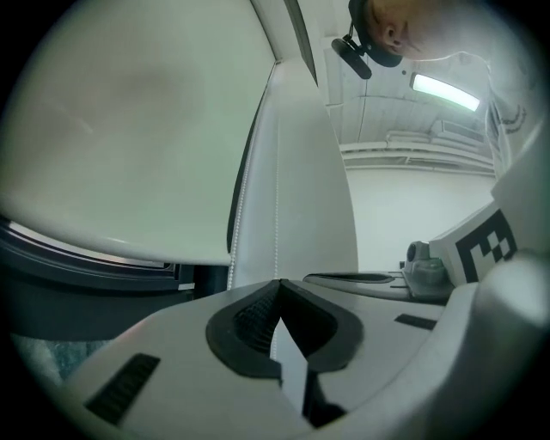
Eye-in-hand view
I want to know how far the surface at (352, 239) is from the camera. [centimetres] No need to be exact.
18 centimetres.

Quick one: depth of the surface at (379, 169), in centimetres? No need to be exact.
157 centimetres.

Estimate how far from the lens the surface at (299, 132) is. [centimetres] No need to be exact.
29 centimetres.

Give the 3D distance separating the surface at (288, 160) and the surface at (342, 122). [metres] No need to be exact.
1.75 metres.

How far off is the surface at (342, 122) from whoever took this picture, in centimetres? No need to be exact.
133 centimetres.

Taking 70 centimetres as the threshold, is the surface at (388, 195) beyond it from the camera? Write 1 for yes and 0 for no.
1

